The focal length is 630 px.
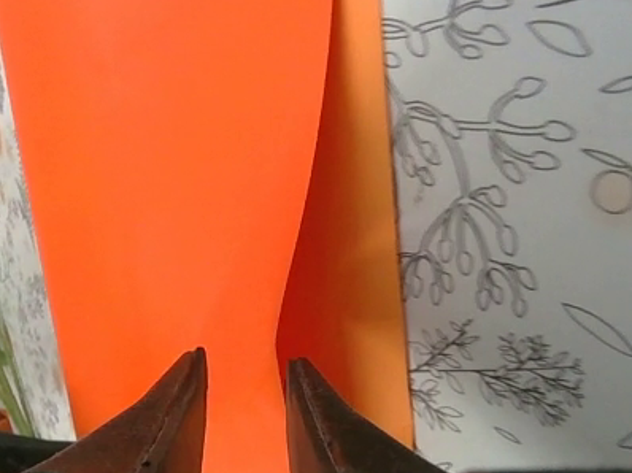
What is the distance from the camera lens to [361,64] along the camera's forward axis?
0.137 meters

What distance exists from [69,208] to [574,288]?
0.216 metres

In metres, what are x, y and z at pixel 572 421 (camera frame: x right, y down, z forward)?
(0.046, 0.033, 0.115)

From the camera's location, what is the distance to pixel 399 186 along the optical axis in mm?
137

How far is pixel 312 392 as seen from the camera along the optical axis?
11.4 centimetres

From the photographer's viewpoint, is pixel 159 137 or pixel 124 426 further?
pixel 159 137

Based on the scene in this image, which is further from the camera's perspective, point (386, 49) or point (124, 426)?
point (386, 49)

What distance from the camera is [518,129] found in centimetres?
11.3

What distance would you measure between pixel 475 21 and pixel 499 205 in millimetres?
33

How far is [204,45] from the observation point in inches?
6.78

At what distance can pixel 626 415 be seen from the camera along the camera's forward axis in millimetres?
107

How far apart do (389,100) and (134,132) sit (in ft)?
0.355

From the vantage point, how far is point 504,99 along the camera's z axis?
0.114m

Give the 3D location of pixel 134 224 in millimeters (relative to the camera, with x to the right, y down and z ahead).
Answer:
(-67, -4, 226)

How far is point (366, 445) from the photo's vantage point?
89mm

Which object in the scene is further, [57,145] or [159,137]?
[57,145]

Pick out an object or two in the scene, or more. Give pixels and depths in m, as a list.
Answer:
- lifted paper [169,116]: 0.193 m

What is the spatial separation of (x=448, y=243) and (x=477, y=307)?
14 millimetres
